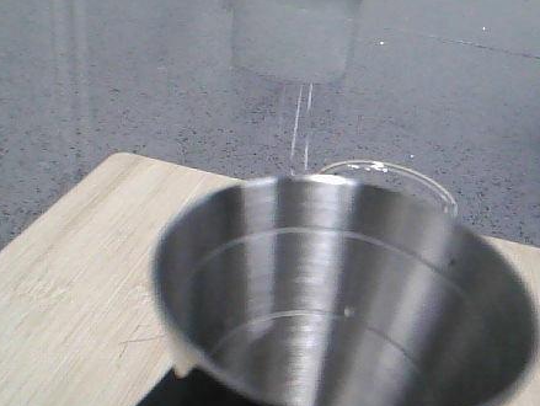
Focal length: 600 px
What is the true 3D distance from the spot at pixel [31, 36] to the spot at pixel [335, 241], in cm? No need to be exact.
50cm

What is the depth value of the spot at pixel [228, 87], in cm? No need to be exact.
48cm

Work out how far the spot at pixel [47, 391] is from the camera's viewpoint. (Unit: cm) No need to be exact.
19cm

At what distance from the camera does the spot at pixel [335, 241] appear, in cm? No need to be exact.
9cm

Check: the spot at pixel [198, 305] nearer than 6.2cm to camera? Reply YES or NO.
NO

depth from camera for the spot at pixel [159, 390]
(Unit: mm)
92mm

